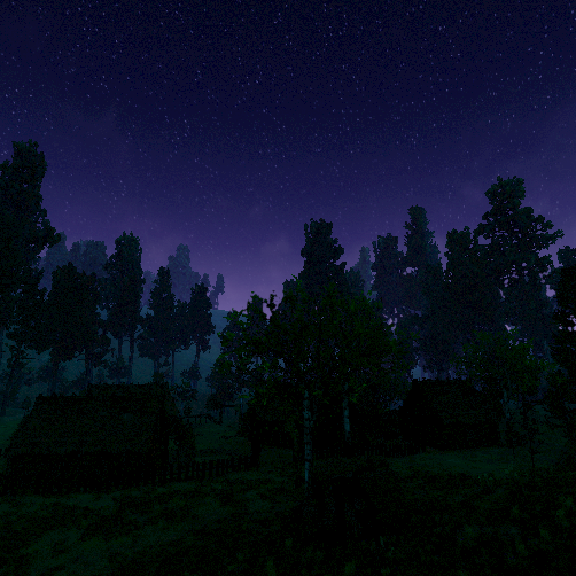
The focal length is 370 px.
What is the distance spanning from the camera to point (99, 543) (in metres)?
16.2

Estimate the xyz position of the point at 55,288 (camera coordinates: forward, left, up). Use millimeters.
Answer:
(76761, 49025, -334)

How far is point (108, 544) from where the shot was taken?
52.8 ft

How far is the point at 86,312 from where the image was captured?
248 feet

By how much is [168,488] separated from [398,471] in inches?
701

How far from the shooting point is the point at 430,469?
33.2 m

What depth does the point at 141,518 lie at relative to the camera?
62.0 ft

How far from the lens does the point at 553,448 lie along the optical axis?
141ft

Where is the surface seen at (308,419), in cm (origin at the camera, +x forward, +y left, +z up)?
(1668, -91, -608)

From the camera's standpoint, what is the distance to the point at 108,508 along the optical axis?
2053 cm

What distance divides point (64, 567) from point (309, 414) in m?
11.4

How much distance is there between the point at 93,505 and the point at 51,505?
227 centimetres

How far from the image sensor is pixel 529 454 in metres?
39.2

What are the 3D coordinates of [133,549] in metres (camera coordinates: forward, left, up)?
(15.33, 6.65, -11.26)

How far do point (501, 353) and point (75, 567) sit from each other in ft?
153

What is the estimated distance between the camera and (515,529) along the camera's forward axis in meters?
9.41
